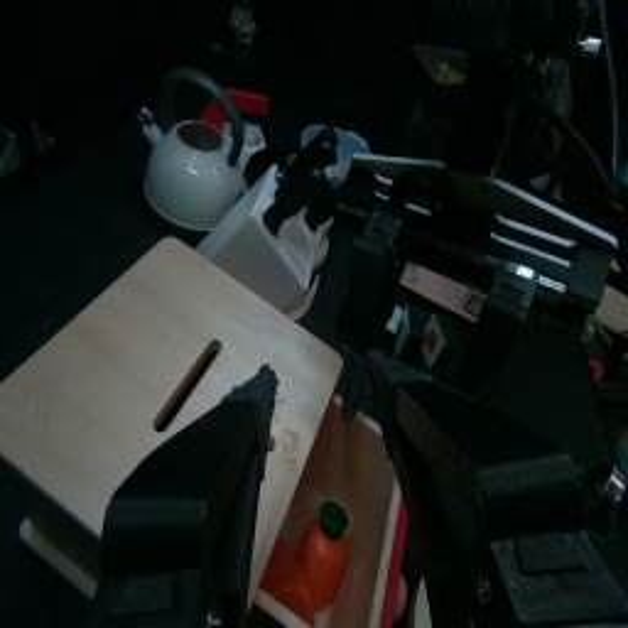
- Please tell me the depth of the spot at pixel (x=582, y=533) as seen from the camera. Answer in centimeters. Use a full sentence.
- The picture puts the spot at pixel (x=582, y=533) at a depth of 7.4 centimeters.
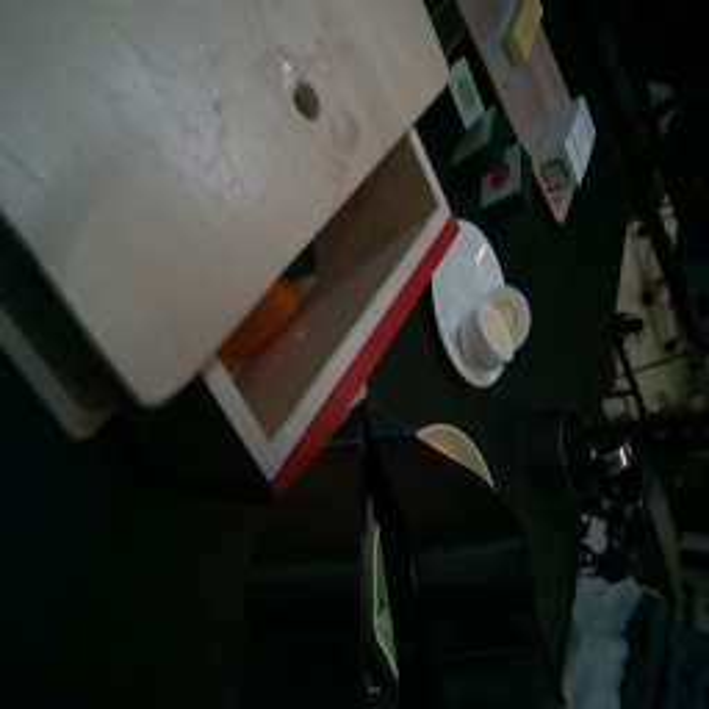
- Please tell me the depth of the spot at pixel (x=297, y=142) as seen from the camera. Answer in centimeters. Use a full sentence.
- The picture puts the spot at pixel (x=297, y=142) at a depth of 12.1 centimeters.
